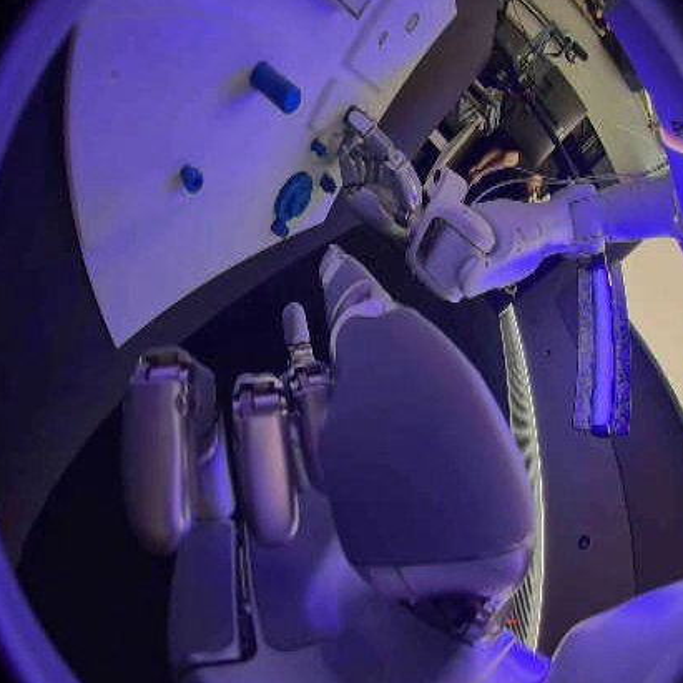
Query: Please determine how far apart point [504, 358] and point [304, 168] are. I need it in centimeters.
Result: Roughly 273 centimeters
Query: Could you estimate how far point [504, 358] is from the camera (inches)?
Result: Roughly 85 inches
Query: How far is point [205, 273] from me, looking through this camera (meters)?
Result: Roughly 0.23 meters
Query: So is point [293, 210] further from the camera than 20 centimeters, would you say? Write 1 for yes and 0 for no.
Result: 1
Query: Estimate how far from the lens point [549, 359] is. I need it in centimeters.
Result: Roughly 156 centimeters
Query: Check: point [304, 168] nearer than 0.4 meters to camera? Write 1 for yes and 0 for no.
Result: 1
